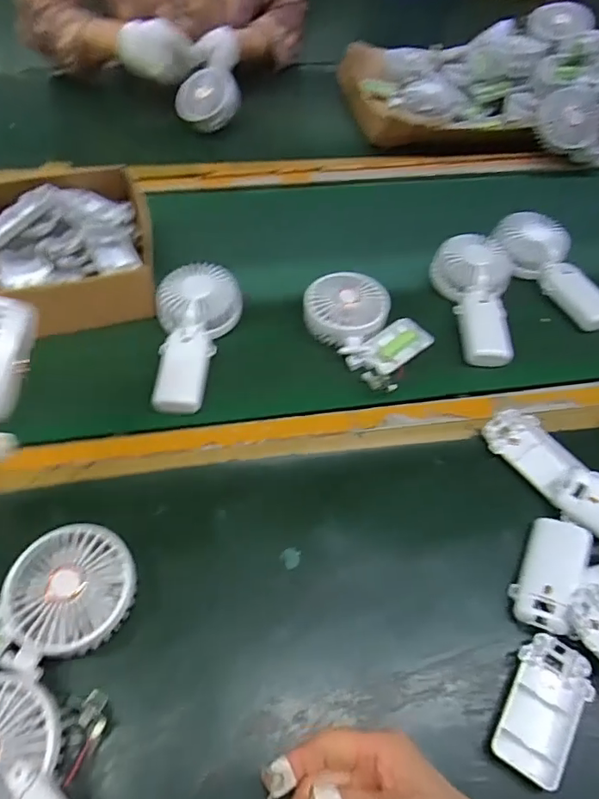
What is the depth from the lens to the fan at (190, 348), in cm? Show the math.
Opposite edges: (200, 263), (193, 414)
Actual span parallel to the image plane ~ 15.7 cm
Span in pixels = sqrt((200 - 193)**2 + (414 - 263)**2) = 151 px
Focal length ~ 530 px
Depth = focal length * actual span / span in pixels = 530 * 15.7 / 151 = 55.1 cm
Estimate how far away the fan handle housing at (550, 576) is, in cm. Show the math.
Opposite edges: (563, 520), (534, 627)
Actual span parallel to the image plane ~ 9.0 cm
Span in pixels = sqrt((563 - 534)**2 + (627 - 520)**2) = 111 px
Depth = focal length * actual span / span in pixels = 530 * 9.0 / 111 = 43.0 cm
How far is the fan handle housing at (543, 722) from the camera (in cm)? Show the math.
Opposite edges: (568, 646), (518, 773)
Actual span parallel to the image plane ~ 9.9 cm
Span in pixels = sqrt((568 - 518)**2 + (773 - 646)**2) = 136 px
Depth = focal length * actual span / span in pixels = 530 * 9.9 / 136 = 38.6 cm
